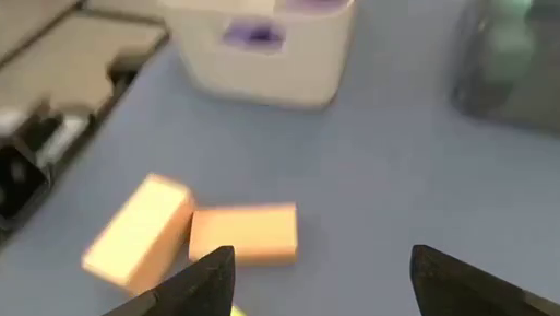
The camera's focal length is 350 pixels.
Give me a length estimate for the block near x=129, y=256.
About 0.061 m

I'm about to grab the block near x=129, y=256. How wide is it?
About 0.038 m

Please report the distance between the lens and the white bin near x=265, y=47.
About 0.233 m

